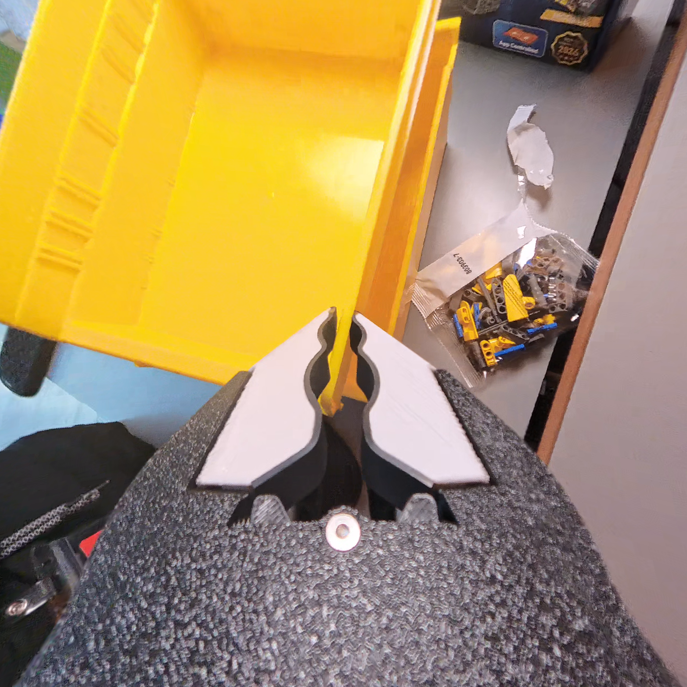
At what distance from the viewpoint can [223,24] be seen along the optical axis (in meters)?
0.242

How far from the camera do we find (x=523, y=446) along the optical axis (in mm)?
71

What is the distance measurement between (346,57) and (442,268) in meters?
0.195

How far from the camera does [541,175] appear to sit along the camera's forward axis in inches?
10.39

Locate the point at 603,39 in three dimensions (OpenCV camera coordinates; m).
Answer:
(0.212, -0.248, 0.238)

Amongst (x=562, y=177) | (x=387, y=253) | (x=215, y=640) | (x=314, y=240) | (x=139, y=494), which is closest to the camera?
(x=215, y=640)

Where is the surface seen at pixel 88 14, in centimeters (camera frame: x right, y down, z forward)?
(-15.6, -20.2, 18.2)

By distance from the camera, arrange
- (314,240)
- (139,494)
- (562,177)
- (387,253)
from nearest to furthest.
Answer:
(139,494) → (387,253) → (314,240) → (562,177)

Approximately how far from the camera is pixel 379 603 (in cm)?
4.4

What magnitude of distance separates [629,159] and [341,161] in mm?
248

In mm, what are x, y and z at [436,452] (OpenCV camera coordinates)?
(22, 26, 70)

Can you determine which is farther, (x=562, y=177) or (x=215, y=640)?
(x=562, y=177)

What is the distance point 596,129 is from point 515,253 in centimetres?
13.8

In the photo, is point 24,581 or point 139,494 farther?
point 24,581

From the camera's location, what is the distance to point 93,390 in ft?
1.563

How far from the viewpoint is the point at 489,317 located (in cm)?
26.0

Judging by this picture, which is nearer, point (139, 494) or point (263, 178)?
point (139, 494)

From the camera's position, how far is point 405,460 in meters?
0.068

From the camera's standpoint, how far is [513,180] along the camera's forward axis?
0.281m

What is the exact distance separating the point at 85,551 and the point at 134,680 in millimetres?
283

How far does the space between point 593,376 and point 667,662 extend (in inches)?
6.41

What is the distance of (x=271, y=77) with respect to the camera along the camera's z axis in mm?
252

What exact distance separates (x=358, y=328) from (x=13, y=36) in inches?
22.85
